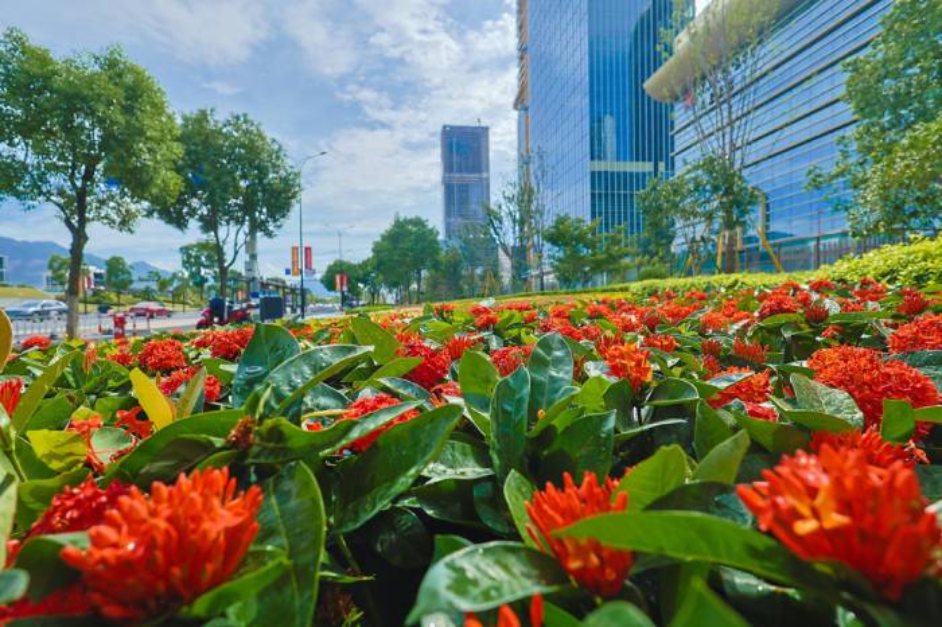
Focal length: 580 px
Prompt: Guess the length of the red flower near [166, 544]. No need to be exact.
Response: Best guess, 3 inches.

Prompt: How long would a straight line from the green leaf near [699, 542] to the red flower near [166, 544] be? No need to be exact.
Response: It's about 8 inches.

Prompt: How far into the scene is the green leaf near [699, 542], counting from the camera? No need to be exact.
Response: Depth: 9 inches.

